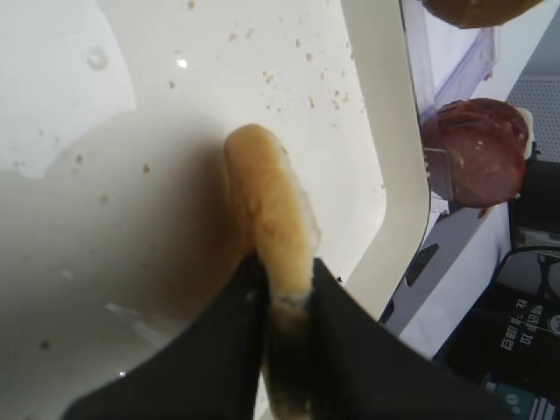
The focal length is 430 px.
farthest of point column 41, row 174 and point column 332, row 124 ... point column 332, row 124
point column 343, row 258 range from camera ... 242 millimetres
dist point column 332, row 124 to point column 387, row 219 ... 90 millimetres
